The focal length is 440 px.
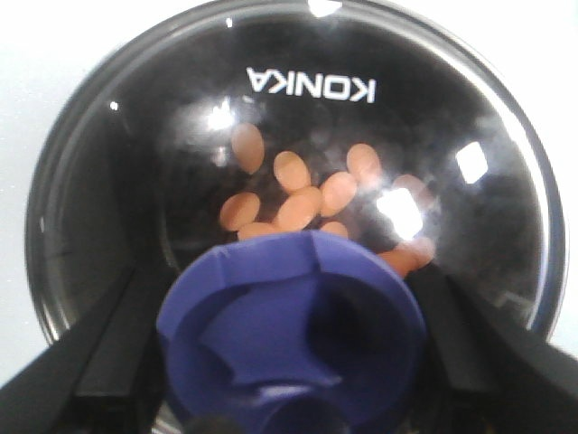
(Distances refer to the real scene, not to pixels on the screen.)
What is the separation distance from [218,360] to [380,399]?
24 mm

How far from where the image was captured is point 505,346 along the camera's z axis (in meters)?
0.061

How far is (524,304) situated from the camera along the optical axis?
5.19 inches

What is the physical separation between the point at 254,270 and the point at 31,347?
241 millimetres

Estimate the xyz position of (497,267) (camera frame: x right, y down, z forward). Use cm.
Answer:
(6.1, 2.0, 13.3)

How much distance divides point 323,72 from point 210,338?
0.089m

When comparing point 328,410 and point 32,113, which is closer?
point 328,410

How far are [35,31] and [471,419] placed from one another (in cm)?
24.7

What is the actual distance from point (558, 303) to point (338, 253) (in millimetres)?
105

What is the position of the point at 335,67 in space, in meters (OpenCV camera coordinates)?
(0.013, -0.038, 0.131)

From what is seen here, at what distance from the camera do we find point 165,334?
66 mm

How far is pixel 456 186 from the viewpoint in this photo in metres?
0.134

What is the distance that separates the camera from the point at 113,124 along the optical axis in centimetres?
12.7

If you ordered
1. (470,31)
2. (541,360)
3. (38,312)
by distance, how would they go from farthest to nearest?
(470,31), (38,312), (541,360)

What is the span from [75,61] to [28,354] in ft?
0.527

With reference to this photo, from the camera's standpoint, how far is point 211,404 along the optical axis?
0.211ft

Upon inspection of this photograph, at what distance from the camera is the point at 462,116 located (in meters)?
0.132

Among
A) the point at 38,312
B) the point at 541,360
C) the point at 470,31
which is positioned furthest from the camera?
the point at 470,31

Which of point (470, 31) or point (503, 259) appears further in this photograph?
point (470, 31)

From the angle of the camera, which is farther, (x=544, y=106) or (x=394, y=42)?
(x=544, y=106)

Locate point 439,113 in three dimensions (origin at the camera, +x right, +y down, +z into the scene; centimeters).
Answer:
(4.4, -2.5, 13.2)

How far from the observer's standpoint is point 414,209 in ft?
0.447

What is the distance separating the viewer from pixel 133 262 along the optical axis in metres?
0.131
